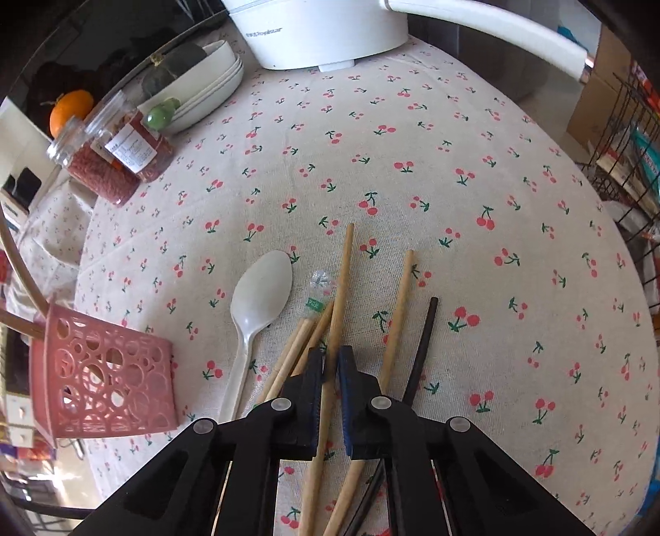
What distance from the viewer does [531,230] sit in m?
0.12

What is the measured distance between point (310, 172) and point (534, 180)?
0.17 m

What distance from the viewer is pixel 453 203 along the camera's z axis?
13.8 cm

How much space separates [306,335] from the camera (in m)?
0.13

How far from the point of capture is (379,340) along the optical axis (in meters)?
0.12

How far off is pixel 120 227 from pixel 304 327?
267 mm

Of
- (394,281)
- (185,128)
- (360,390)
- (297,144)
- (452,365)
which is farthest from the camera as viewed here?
(185,128)

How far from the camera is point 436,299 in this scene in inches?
4.83

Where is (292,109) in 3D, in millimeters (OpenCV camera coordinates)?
(-39, -177, 201)

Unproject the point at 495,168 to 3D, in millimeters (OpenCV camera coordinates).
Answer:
(116, -86, 138)

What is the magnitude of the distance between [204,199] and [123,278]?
0.386 feet

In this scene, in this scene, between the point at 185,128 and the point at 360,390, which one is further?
the point at 185,128

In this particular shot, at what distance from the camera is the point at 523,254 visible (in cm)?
11.8

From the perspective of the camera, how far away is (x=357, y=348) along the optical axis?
127 millimetres

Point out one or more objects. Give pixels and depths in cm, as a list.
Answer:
- tabletop (413,165): 15.2 cm
- wooden chopstick (345,268): 13.9 cm

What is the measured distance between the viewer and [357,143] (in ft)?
0.55

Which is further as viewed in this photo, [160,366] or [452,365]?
[160,366]

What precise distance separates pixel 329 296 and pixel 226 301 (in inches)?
2.66
